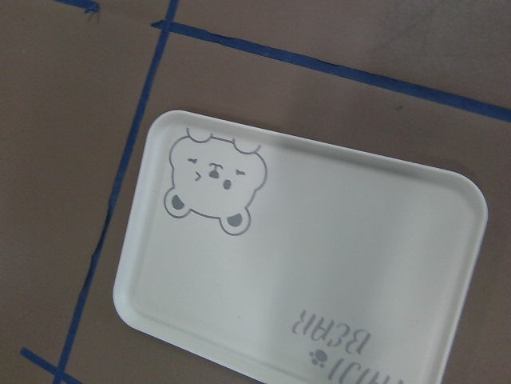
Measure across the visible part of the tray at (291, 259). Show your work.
Physical size ~ 31.1 cm
Edges: (128, 225), (462, 300)
Size in the image = sqrt((462 - 128)**2 + (300 - 225)**2) = 342 px
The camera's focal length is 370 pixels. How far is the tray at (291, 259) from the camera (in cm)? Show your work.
Distance = focal length * physical size / size in the image = 370 * 31.1 / 342 = 33.6 cm
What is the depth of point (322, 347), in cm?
33.1
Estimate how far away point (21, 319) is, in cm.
42.4
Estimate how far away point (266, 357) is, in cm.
34.4
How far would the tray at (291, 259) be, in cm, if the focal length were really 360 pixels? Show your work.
Distance = focal length * physical size / size in the image = 360 * 31.1 / 342 = 32.7 cm
